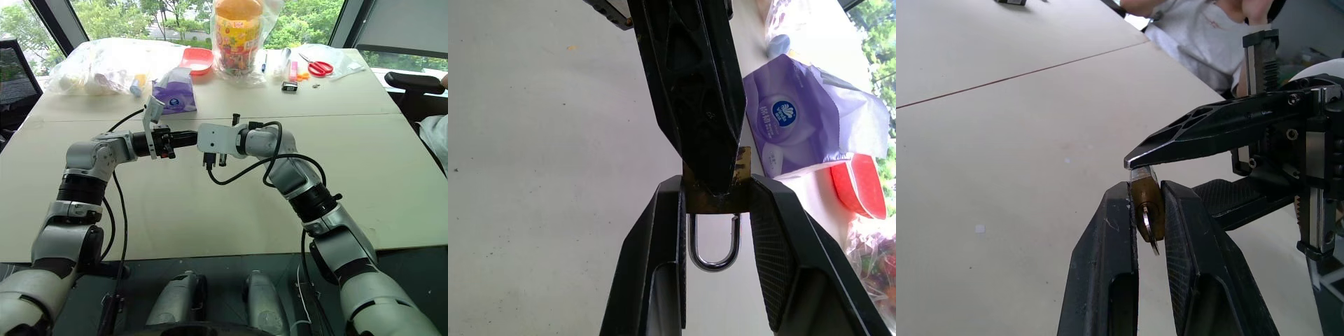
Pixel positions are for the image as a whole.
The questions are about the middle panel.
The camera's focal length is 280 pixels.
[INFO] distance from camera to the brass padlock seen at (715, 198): 96 millimeters
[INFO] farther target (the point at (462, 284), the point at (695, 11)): the point at (462, 284)
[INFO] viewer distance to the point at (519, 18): 176 millimeters
